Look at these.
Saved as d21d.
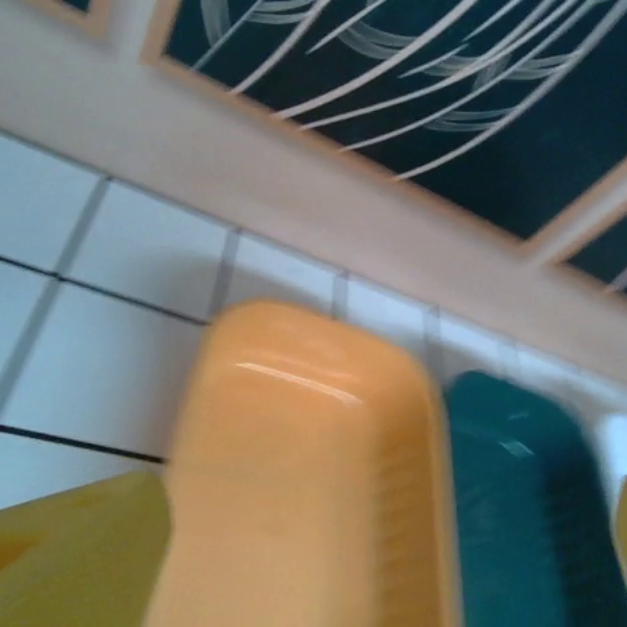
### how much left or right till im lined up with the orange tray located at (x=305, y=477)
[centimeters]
5.3 to the left

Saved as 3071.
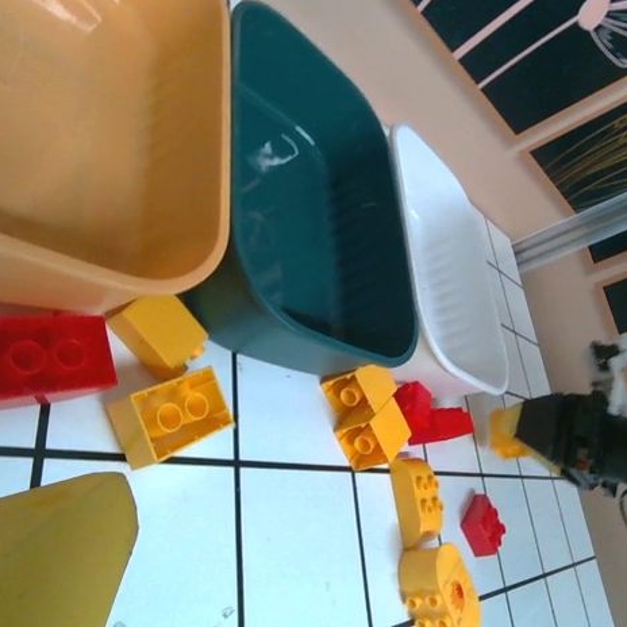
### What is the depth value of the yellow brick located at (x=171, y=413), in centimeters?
24.6

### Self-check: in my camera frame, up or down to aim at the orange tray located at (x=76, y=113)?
up

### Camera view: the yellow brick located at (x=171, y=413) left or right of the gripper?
left

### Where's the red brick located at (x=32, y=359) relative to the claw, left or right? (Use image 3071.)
left

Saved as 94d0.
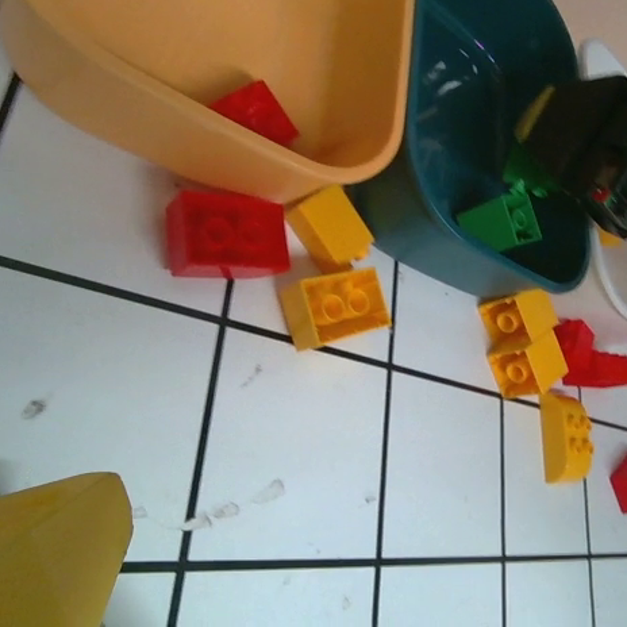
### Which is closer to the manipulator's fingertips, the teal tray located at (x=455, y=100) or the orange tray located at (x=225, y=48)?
orange tray

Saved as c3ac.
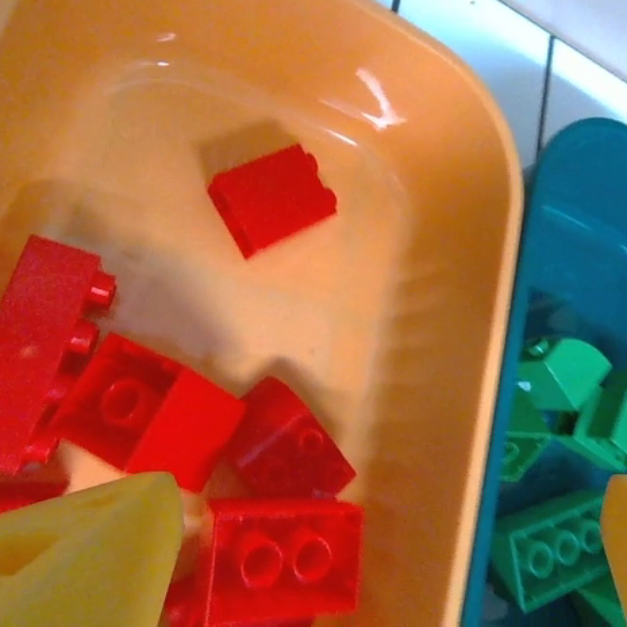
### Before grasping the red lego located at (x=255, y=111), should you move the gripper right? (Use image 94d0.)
no

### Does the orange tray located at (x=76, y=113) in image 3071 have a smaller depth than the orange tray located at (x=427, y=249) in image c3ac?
no

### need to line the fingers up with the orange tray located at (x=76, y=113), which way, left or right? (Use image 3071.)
left

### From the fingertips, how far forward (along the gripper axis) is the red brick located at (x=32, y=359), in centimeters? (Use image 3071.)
10.2

